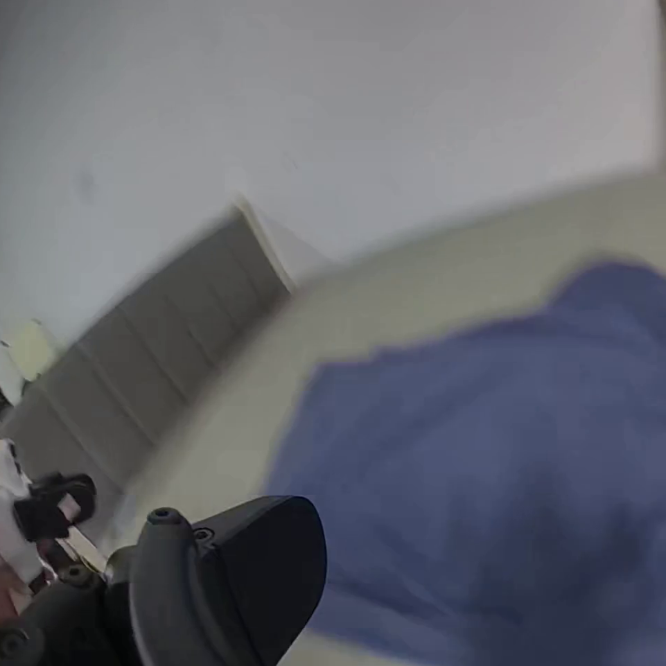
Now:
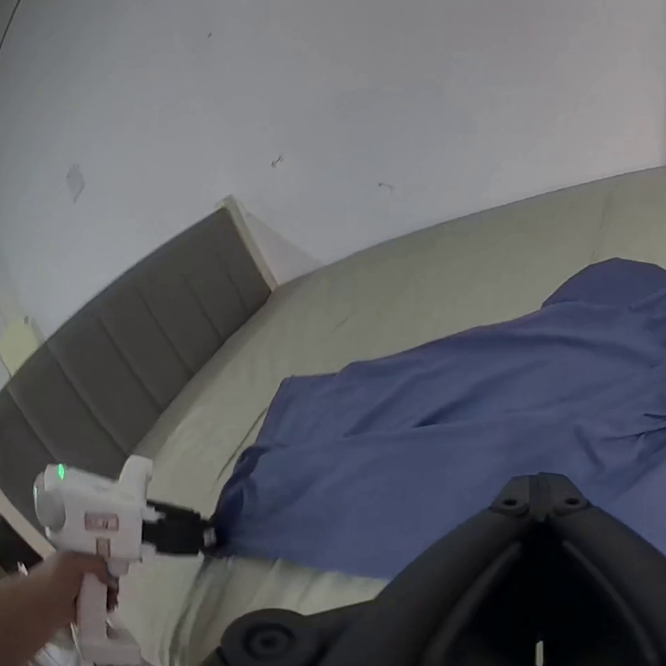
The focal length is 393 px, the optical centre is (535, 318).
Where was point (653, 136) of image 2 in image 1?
[645, 134]
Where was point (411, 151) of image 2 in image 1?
[416, 153]
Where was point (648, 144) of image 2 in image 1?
[640, 142]
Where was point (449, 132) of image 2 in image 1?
[452, 135]
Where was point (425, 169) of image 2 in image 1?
[430, 170]
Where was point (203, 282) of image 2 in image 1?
[221, 282]
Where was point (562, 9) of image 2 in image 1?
[555, 16]
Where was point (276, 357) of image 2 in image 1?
[299, 350]
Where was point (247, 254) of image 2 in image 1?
[261, 254]
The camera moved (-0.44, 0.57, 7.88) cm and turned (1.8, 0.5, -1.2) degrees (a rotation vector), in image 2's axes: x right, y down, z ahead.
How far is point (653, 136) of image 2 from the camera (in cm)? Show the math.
In image 1: (645, 134)
Lens distortion: too large to triangulate
Depth by eye ~ 98.7 cm
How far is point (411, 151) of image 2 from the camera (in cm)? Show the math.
In image 1: (416, 153)
Lens distortion: too large to triangulate
Depth by eye ~ 102.9 cm
